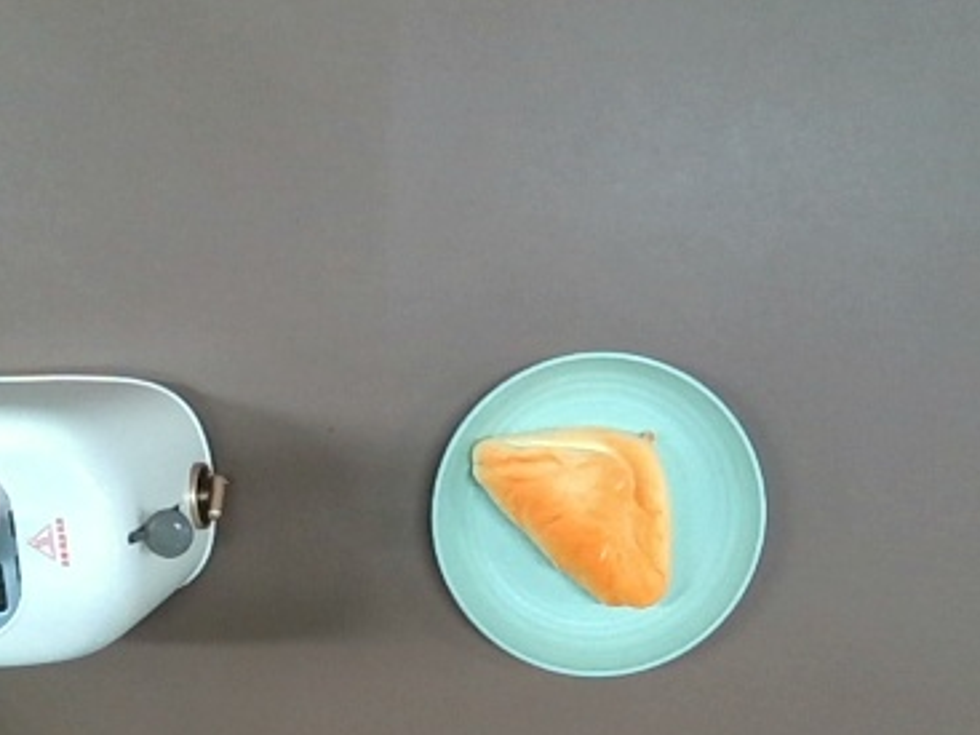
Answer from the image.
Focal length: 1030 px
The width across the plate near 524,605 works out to 7.8 inches.
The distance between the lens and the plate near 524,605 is 25.2 inches.
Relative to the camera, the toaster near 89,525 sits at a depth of 19.0 inches.
